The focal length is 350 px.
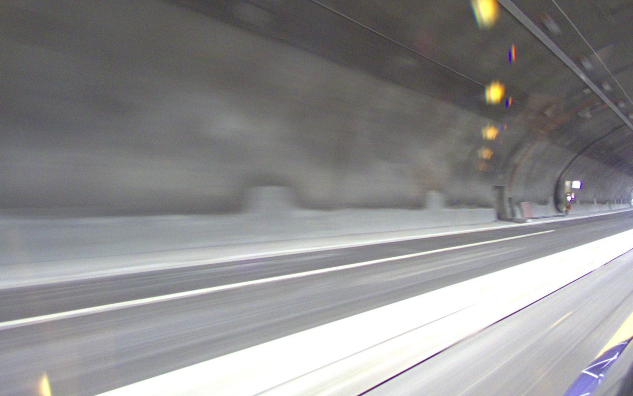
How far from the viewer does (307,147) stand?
11.9 m

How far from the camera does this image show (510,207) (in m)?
24.0

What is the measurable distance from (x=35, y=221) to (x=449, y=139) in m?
16.1

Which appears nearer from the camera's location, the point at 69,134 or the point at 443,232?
the point at 69,134

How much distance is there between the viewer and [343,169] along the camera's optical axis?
13.3 metres

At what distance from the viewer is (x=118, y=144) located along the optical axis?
8.21 metres

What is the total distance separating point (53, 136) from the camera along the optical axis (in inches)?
291

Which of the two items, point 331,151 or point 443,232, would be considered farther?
point 443,232

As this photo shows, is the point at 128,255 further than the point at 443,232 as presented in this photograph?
No

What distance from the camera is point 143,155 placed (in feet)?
28.3

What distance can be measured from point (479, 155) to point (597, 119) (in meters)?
12.4

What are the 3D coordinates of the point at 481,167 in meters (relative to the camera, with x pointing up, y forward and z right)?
(1.69, 20.54, 9.46)

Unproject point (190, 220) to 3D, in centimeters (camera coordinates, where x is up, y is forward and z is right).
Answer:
(-58, 933, -335)

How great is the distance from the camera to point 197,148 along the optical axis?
946 cm

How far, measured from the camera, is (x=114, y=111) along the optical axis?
798 cm

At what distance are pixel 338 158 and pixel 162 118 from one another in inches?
248

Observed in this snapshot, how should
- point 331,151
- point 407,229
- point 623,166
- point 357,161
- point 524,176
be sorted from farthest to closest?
1. point 623,166
2. point 524,176
3. point 407,229
4. point 357,161
5. point 331,151

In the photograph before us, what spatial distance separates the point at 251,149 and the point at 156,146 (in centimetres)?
273

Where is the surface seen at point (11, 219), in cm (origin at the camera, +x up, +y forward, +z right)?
(-42, 694, -609)

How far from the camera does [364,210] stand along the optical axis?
1398 cm

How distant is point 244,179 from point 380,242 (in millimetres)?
4871

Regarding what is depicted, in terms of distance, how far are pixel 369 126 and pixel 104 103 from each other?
8.68m

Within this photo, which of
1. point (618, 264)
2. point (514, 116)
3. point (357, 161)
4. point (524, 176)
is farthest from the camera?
point (524, 176)
